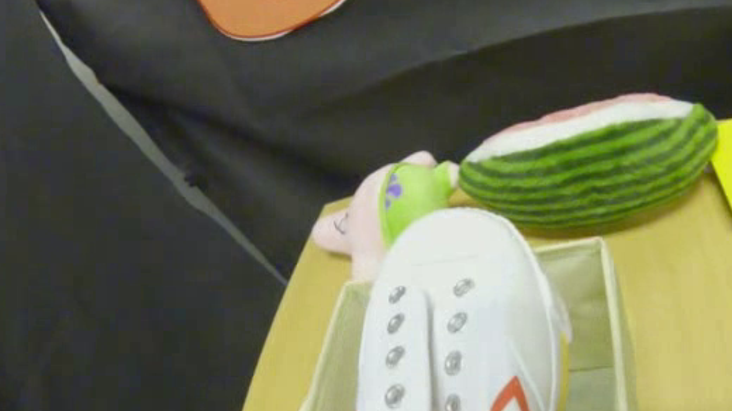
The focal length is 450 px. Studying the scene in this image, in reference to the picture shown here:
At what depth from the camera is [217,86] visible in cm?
74.2

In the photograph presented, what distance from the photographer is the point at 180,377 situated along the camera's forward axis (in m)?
0.772

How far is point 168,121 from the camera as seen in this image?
81.5cm

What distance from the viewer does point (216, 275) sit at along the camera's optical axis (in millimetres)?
913

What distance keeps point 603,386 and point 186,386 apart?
0.766 metres

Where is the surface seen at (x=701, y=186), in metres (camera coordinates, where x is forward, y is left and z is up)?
(0.446, -0.398, 0.048)

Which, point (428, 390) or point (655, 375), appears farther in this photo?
point (655, 375)

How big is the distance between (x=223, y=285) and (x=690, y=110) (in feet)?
2.923

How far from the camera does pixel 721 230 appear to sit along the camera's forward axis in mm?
379

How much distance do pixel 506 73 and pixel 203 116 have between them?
0.527 m

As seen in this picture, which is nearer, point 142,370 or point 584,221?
point 584,221

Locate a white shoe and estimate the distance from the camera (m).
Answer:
(445, 382), 0.142 m

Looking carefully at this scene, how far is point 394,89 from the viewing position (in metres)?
0.686

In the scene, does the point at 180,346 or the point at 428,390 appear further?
the point at 180,346

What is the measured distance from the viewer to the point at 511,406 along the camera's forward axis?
0.405 ft

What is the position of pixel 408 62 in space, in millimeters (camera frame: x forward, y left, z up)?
(652, -48, 247)

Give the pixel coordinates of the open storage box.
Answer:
(617, 382)

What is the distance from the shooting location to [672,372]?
284 millimetres

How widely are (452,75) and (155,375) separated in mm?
768
